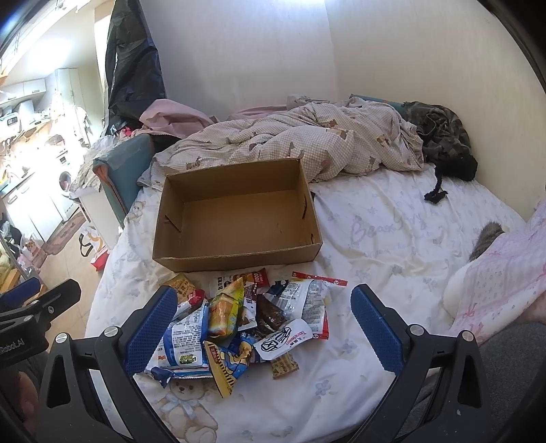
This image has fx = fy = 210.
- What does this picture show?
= A gripper with two dark blue fingers faces a pile of packaged items and an empty cardboard box on a bed with a white sheet.
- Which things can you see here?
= Cardboard box, packaged snacks, bed, crumpled duvet, dark bag, gripper fingers
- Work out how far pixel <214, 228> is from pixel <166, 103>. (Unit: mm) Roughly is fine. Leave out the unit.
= 975
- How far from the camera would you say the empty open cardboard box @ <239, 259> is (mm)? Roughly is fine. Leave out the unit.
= 335
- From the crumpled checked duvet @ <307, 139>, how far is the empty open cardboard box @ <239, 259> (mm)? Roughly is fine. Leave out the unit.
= 434
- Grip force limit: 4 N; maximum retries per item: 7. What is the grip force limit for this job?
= 4 N
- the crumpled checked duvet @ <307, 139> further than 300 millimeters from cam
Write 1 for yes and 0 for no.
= 1
